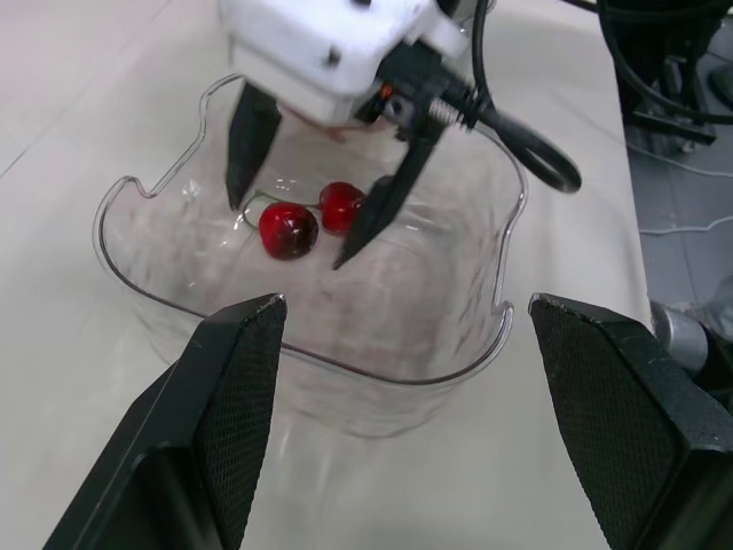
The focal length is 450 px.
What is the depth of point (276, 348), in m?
0.10
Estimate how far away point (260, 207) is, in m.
0.27
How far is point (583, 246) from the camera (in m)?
0.29
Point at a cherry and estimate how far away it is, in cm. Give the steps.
Pixel: (339, 201)
Edges: (327, 229), (347, 183)
Size in pixels = sqrt((347 - 327)**2 + (229 - 183)**2) = 50 px
Real size ~ 2.9 cm
Depth = focal length * real size / size in pixels = 450 * 2.9 / 50 = 26.1 cm
